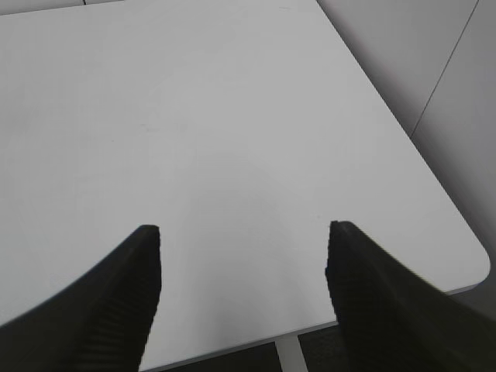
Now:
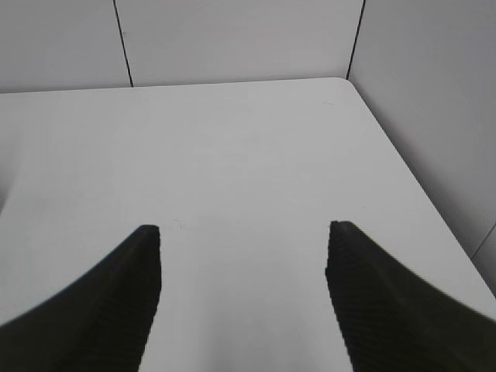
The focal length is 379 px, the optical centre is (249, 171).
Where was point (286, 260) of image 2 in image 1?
[248, 153]
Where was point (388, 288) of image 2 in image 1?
on the gripper
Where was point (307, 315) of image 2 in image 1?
[267, 194]
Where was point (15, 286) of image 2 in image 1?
[3, 190]
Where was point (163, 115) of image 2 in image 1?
[124, 30]
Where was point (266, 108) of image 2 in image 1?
[227, 18]
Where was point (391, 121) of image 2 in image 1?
[347, 24]
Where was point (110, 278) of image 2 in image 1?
on the gripper
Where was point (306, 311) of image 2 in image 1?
[266, 192]
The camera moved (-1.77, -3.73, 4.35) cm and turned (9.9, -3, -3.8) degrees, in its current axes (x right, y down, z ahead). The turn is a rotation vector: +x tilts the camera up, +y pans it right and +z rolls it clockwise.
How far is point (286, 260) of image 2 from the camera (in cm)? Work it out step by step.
Same point in image 1: (248, 153)
Lens distortion: small
Without the rotation = (248, 153) rotated by (-9.9, 3, 3.8) degrees = (267, 219)
Parallax in y = 219 - 260 = -41 px
Pixels from centre = 219 - 171 = 48 px
Depth = (focal length × move down - pixels from centre × move ahead) / parallax = (379 × (-3.73) - 48 × 4.35) / (-41) = (-1413.67 - 208.8) / (-41) = -1622.47 / (-41) = 39.6 cm
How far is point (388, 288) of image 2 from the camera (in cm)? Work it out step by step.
Same point in image 1: it moves with the camera, so can't triangulate
Depth ≈ 8.1 cm
